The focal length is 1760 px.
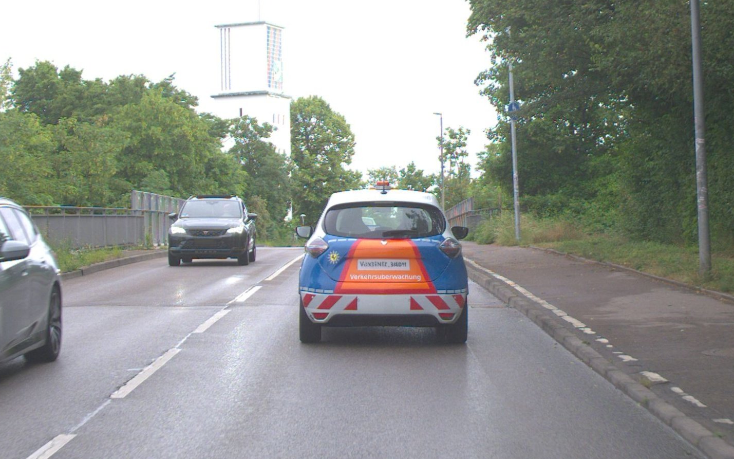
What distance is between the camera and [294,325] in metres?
20.1

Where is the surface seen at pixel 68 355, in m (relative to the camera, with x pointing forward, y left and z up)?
(16.69, 2.82, -1.18)

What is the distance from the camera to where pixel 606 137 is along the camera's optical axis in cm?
6458

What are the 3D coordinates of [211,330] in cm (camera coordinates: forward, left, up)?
(1922, 169, -110)

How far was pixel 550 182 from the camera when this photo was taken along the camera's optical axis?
212 ft

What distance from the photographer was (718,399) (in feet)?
41.4

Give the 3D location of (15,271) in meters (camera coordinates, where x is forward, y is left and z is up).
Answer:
(14.12, 2.81, -0.33)

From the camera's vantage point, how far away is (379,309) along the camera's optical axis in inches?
657

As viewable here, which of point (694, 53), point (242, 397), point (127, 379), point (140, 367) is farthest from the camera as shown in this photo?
point (694, 53)

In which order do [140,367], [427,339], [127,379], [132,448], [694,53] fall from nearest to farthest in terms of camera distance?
[132,448] → [127,379] → [140,367] → [427,339] → [694,53]

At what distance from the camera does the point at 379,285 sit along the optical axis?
16735 millimetres

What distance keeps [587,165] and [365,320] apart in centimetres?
4843

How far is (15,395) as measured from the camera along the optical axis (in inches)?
528

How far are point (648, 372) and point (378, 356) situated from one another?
10.5ft

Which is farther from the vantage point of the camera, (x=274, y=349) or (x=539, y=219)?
(x=539, y=219)

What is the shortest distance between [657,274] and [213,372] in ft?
47.6

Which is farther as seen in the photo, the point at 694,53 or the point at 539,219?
the point at 539,219

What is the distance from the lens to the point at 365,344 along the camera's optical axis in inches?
655

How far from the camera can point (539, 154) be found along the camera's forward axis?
212ft

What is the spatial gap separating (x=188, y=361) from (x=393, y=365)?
6.16 ft

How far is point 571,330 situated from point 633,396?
5003mm

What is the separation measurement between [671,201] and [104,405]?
26.2 m

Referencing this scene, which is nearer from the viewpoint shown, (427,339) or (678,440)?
(678,440)
